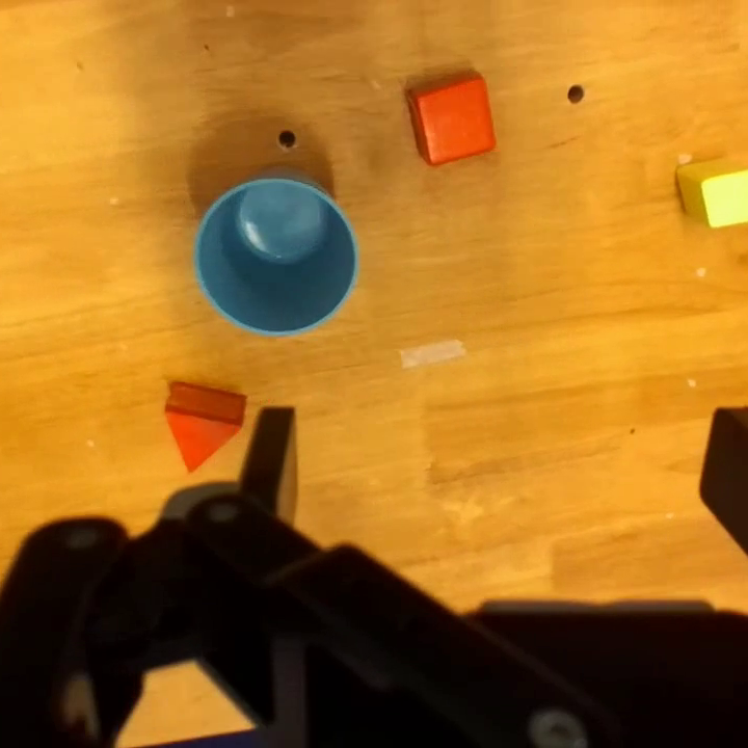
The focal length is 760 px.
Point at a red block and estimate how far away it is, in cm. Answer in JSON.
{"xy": [456, 119], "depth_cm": 41.5}
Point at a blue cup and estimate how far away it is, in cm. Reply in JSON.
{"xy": [276, 257], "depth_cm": 46.9}
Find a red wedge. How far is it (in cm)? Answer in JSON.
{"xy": [205, 421], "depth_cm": 48.2}
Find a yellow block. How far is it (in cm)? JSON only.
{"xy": [729, 197], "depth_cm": 44.4}
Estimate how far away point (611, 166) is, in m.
0.467
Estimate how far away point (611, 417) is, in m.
0.540
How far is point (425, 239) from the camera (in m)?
0.480
